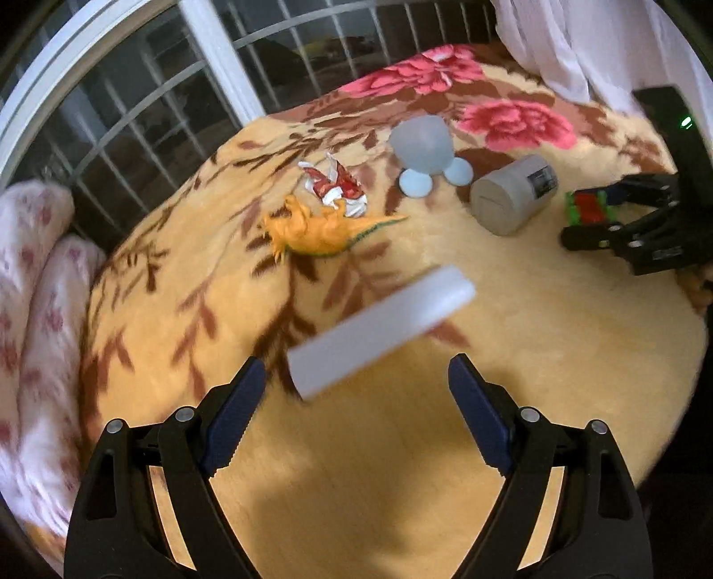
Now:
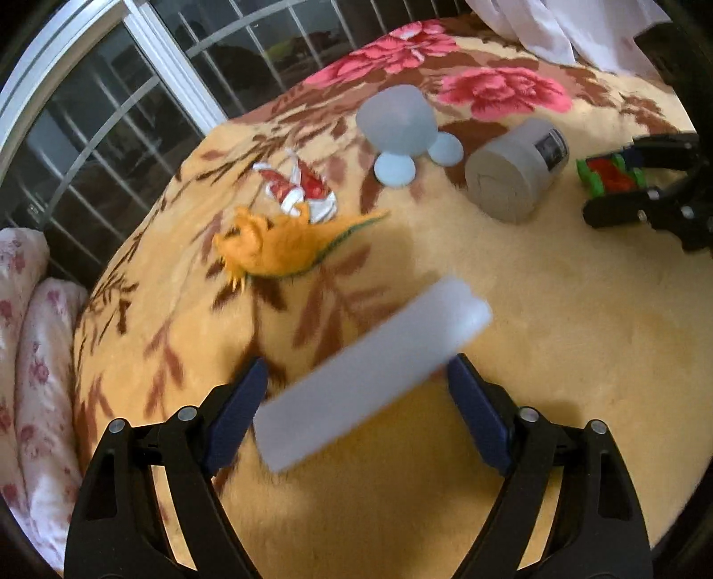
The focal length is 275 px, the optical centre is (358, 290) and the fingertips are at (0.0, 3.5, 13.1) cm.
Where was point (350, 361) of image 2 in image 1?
[365, 320]
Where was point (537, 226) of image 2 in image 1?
[520, 240]
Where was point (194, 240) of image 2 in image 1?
[232, 218]
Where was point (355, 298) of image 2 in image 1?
[375, 277]
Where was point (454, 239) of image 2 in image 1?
[455, 243]
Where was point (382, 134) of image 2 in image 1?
[409, 154]
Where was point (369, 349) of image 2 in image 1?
[381, 312]
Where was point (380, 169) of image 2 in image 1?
[404, 182]
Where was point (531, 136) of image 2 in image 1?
[526, 170]
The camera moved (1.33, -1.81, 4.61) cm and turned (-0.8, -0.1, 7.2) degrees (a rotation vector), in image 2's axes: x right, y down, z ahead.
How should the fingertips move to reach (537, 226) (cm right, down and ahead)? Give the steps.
Same point in image 1: (520, 240)
Lens distortion: too large to triangulate
Estimated depth ≈ 13.4 cm
Right of the camera ≈ 10.5 cm
Down from the camera ≈ -3.8 cm
From the fingertips = (right, down, depth) − fingertips = (10.5, -3.8, 13.4) − (0.0, 3.5, 13.1) = (10.5, -7.3, 0.3) cm
Between the fingers? no
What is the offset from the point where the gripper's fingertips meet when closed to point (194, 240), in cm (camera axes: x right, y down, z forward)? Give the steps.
Same point in image 1: (232, 218)
Lens distortion: too large to triangulate
Estimated depth ≈ 25.3 cm
Right of the camera ≈ -17.5 cm
Down from the camera ≈ -5.3 cm
From the fingertips = (right, down, depth) − fingertips = (-17.5, -5.3, 25.3) − (0.0, 3.5, 13.1) = (-17.5, -8.8, 12.2) cm
Between the fingers? no
